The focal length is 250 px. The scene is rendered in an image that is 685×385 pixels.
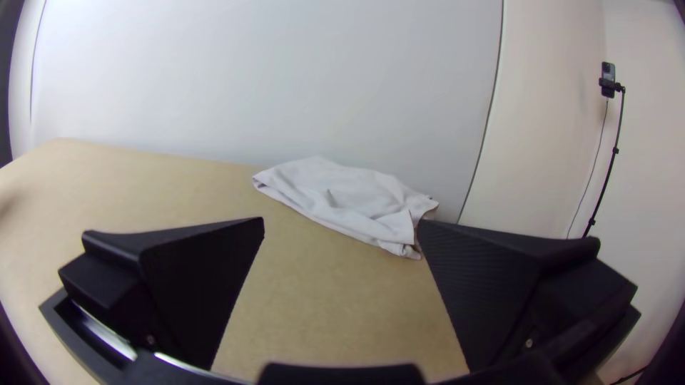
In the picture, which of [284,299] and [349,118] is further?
[349,118]

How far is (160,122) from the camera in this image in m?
0.506

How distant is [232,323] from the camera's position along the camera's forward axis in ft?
0.560

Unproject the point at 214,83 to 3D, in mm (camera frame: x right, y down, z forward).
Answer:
(-300, -187, 504)

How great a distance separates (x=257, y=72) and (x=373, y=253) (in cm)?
45.1

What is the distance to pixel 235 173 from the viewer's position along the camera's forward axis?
487mm

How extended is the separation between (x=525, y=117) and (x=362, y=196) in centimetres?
65.6

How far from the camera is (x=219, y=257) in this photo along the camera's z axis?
68 millimetres

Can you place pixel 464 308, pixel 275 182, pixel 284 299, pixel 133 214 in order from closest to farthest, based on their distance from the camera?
pixel 464 308
pixel 284 299
pixel 133 214
pixel 275 182

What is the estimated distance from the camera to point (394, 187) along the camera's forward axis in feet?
1.429

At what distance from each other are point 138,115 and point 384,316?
2.332ft

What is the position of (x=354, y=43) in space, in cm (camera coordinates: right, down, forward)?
(3.2, -27.8, 52.4)

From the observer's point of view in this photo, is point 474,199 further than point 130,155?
Yes

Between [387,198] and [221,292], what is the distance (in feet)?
1.189

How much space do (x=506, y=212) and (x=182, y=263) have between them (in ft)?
3.161

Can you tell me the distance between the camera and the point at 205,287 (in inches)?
2.31

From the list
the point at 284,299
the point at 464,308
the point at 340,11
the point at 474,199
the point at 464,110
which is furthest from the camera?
the point at 474,199

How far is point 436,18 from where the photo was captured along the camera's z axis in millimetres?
528

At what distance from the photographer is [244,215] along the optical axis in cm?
34.9

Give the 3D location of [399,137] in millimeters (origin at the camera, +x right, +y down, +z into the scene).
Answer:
(150, -66, 616)

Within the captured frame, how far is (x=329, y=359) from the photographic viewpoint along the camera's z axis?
157mm

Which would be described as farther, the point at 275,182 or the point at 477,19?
the point at 477,19

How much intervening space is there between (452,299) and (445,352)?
0.173 metres
